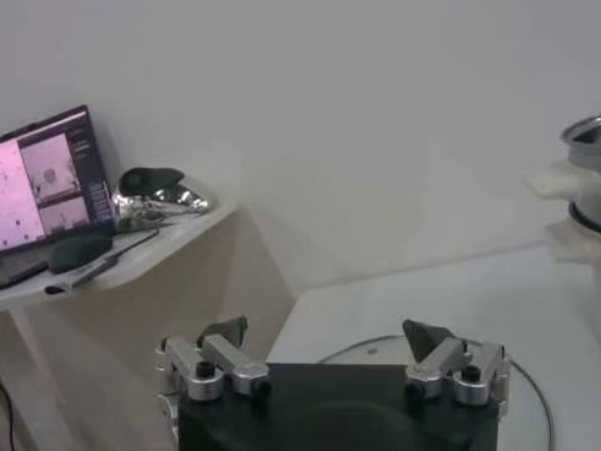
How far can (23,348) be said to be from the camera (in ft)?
2.760

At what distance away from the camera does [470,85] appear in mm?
635

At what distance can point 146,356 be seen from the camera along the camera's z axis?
0.964m

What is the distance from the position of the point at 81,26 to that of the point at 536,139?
843 mm

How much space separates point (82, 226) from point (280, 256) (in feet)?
1.363

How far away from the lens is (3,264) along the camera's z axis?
77.2cm

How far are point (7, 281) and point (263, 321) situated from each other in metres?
0.454

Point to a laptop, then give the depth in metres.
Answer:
(34, 178), 0.857 metres

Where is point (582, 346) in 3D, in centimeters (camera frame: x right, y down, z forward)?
(29.9, 12.8, 41.5)

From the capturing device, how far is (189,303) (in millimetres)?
890

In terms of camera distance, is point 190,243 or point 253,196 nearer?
point 253,196

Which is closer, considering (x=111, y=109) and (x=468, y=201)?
(x=468, y=201)

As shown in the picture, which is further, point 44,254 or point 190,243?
point 190,243

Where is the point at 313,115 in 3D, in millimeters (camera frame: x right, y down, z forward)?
(24, -193, 710)

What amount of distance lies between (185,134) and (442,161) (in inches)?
18.85

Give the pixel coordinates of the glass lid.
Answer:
(530, 394)

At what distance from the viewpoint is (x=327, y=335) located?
60.4cm

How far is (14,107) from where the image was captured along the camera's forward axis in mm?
861

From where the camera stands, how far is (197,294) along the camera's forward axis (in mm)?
878
